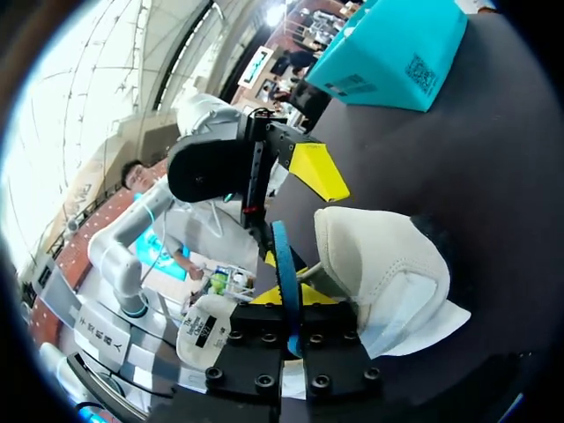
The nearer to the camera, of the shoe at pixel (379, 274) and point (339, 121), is the shoe at pixel (379, 274).
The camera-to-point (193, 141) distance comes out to one hundred forty millimetres.
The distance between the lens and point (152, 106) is three thousand five hundred twenty-two millimetres.
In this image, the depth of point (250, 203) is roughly two hundred two millimetres.
